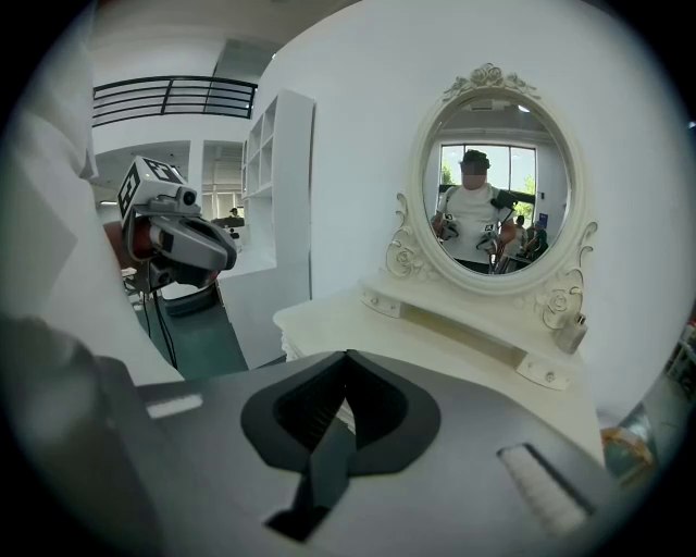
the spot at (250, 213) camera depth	136.9 cm
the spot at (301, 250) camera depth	112.6 cm
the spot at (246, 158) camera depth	121.1 cm
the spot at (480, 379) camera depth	30.2 cm
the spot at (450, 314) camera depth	42.1 cm
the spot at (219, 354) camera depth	117.9 cm
